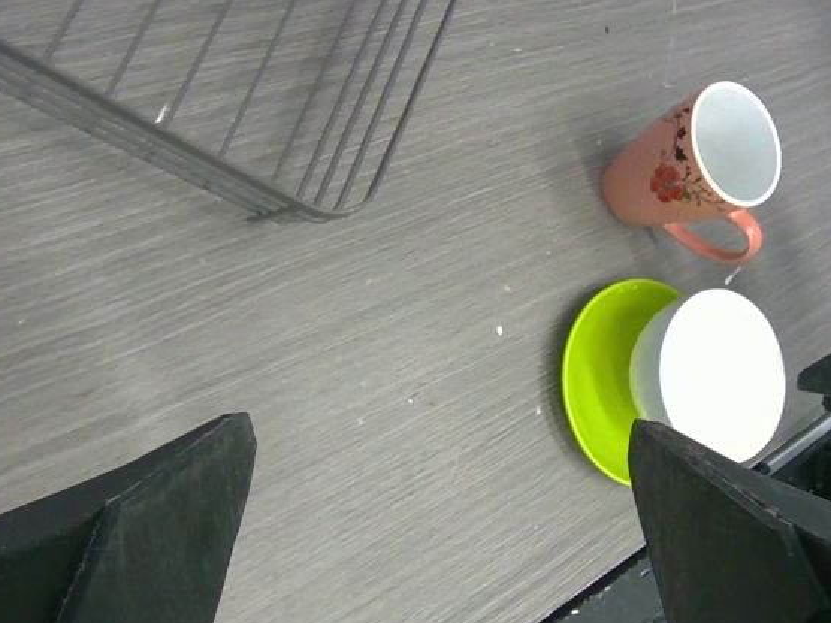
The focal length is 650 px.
Where should a robot be, left or right of the salmon-pink mug, to push it away from the side edge of the picture it's nearest?
right
If this photo were printed across a two-page spread, which page would the lime green plate seen at [623, 307] be on, left or right?
right
Nudging the salmon-pink mug so it sits further from the image's vertical centre line means moving it which way, right or left?
right
